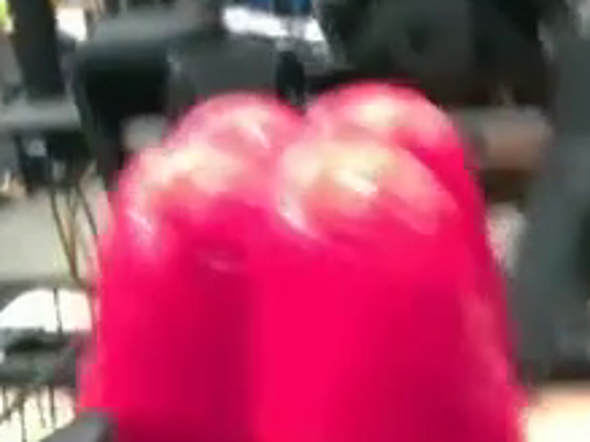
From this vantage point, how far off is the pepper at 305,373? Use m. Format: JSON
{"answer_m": 0.099}
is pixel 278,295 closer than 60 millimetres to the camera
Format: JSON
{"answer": false}
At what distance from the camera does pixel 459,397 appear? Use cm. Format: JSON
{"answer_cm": 10.0}
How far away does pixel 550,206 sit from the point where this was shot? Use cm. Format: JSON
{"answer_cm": 15.8}
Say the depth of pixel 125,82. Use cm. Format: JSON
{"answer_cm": 22.2}
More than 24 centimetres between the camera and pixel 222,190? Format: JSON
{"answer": false}
